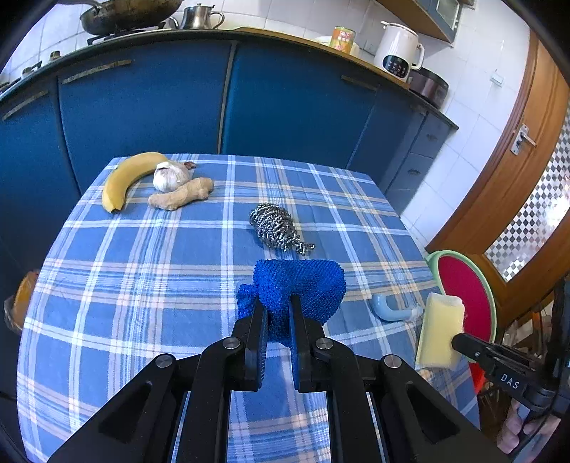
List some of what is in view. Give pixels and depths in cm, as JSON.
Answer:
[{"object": "tablecloth", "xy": [143, 285], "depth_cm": 18.4}, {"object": "blue scrubbing cloth", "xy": [299, 290], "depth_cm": 11.8}, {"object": "banana", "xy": [125, 182], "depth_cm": 24.8}]

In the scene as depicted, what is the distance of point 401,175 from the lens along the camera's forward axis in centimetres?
97.5

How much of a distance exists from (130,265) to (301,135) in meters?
0.536

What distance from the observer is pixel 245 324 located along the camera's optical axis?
0.089 meters

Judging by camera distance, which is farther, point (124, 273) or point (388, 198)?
point (388, 198)

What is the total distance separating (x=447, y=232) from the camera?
39.42 inches

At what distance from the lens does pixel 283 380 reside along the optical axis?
0.157 meters

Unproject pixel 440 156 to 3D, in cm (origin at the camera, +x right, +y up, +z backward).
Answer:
(96.5, 52.7, -98.4)

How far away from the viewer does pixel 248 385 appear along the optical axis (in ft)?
0.205

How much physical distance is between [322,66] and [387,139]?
1.458ft

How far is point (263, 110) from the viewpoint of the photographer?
455 mm

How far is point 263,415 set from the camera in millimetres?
134

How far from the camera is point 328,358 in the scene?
0.069 metres

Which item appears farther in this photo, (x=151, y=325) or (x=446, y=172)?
(x=446, y=172)

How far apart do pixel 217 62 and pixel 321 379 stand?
508 mm

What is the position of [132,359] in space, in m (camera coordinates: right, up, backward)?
(-0.125, -0.098, -0.135)

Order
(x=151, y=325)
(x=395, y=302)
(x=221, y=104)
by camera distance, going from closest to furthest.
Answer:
(x=151, y=325) → (x=395, y=302) → (x=221, y=104)

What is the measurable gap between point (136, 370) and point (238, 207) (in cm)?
22.6
